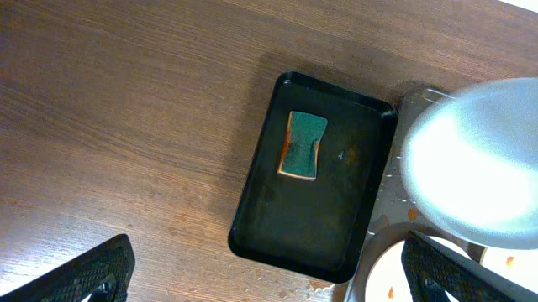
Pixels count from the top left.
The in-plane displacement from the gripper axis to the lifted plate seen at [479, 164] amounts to 22.7 cm to the right and 6.9 cm down.
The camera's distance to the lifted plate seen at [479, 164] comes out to 29.3 cm.
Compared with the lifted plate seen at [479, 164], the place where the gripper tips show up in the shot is lower.
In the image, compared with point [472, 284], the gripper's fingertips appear higher.
